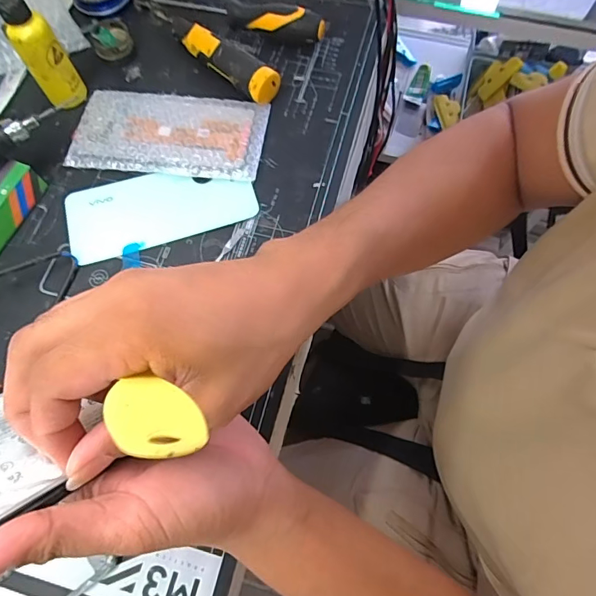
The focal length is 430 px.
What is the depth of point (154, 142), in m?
0.394
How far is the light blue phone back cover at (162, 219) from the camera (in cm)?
38.2
